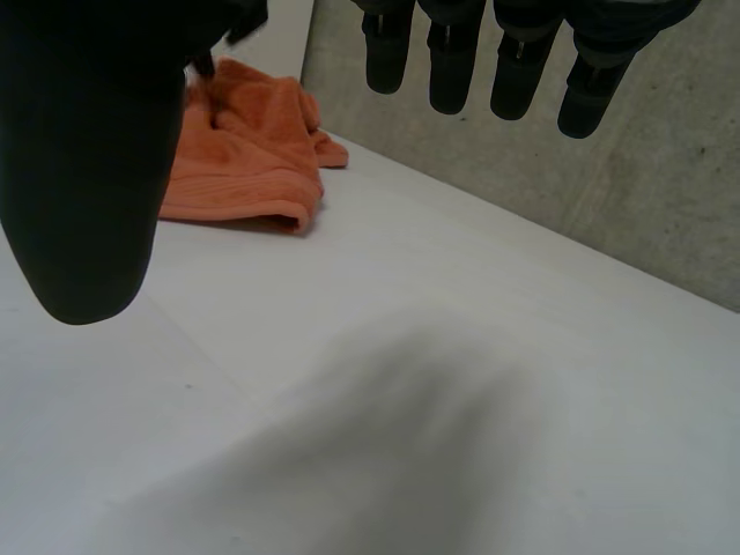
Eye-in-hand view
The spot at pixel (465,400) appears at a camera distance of 246 mm.
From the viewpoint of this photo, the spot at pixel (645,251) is 574 mm away.
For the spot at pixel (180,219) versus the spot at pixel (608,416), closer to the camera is the spot at pixel (608,416).
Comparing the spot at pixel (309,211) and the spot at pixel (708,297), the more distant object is the spot at pixel (708,297).
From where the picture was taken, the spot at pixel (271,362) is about 235 mm away.
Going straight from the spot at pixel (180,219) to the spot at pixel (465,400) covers 256 mm.
